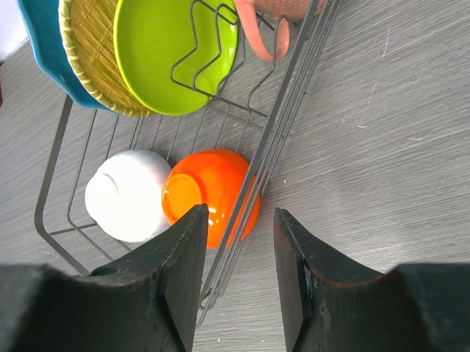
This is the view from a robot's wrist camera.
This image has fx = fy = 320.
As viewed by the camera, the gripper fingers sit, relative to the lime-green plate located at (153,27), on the right.
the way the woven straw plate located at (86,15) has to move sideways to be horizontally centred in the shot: right.
